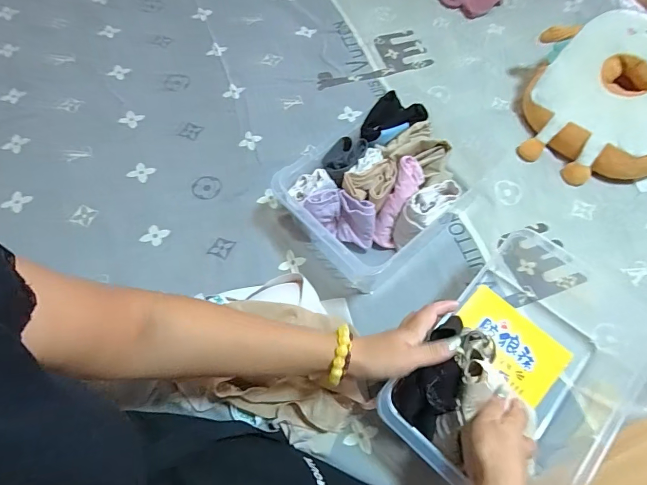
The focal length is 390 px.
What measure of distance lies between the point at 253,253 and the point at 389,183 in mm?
257

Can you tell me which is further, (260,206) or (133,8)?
(133,8)

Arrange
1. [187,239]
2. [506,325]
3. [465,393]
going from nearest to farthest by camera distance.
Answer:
[465,393], [506,325], [187,239]

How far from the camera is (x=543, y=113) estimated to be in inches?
29.11

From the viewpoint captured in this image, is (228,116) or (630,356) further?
(228,116)

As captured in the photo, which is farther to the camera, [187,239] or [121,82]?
[121,82]

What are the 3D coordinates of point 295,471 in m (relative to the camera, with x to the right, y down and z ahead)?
(-0.032, 0.268, 0.455)

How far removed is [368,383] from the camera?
0.564 metres

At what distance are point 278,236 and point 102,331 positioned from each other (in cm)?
38.7

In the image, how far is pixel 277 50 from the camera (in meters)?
0.889

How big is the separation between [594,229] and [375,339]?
0.516m

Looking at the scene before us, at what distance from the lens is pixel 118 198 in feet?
2.334

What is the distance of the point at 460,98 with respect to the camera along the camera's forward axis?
0.817m

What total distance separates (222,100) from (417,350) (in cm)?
66.3

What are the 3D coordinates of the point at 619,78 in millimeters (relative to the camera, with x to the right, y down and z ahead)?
(550, -306, 724)

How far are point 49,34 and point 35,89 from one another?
17.9 cm

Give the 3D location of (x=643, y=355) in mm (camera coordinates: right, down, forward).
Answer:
(481, 170, 585)

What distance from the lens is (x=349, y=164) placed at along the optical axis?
0.636m

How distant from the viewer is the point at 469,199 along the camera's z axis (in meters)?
0.703

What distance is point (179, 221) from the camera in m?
0.702

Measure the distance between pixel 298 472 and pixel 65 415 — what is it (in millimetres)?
304

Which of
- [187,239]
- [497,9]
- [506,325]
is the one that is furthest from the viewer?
[497,9]

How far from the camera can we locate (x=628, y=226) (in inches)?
27.21
